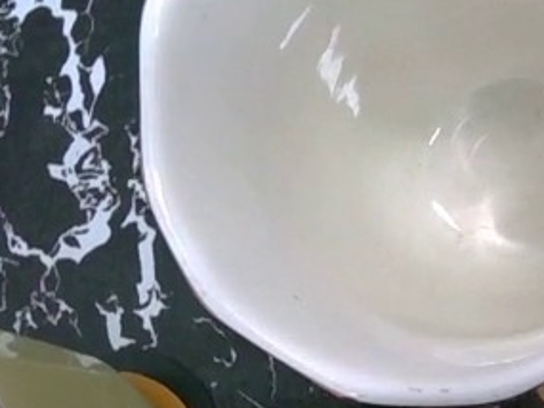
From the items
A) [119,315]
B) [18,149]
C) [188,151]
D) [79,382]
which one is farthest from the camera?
[18,149]

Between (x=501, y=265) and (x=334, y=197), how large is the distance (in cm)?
3.2

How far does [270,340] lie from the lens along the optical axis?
0.114 m

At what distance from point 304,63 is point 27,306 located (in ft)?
0.794

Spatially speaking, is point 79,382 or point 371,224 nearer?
point 371,224

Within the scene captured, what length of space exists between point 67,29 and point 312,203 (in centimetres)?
26.9

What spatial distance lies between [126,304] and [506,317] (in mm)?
221

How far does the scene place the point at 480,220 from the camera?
0.476 ft

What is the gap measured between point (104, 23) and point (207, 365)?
151mm

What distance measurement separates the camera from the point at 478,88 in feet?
0.470

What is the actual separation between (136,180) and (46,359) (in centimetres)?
11.2

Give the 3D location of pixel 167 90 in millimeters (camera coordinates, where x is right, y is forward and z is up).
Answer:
(-14, 122, 15)

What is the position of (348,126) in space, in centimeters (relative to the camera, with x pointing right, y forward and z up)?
(1.3, 13.7, 1.2)

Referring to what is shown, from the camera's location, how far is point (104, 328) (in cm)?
33.0

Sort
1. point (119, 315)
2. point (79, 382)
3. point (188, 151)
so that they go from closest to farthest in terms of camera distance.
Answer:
1. point (188, 151)
2. point (79, 382)
3. point (119, 315)

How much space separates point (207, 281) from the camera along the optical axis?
0.118 m

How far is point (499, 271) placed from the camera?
0.138 meters

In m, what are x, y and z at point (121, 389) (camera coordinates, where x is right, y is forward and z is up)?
(-0.046, 0.270, -0.059)

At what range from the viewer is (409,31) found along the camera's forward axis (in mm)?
135

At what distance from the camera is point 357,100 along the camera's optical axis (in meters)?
0.137

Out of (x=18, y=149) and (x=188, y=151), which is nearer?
(x=188, y=151)

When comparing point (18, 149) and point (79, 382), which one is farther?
point (18, 149)

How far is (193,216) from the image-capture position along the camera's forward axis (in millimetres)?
122
